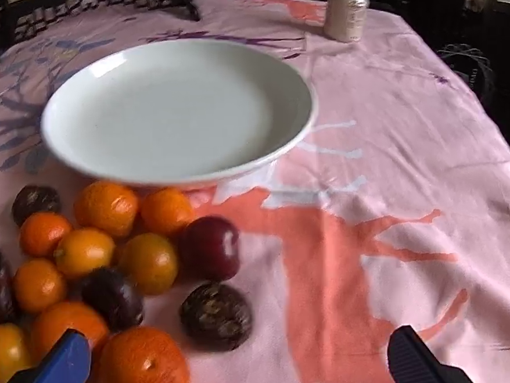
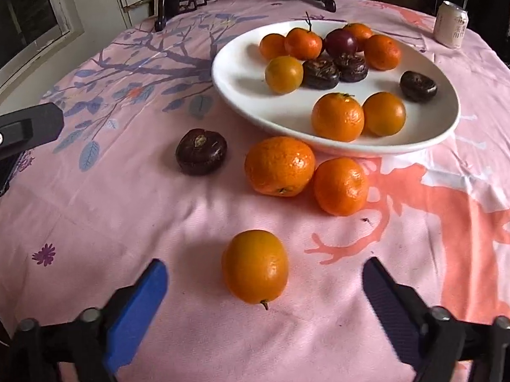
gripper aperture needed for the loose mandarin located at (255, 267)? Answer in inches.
1.4 in
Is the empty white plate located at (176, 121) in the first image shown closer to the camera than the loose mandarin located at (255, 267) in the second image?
no
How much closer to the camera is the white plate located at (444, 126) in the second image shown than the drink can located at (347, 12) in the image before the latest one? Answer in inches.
11.2 in
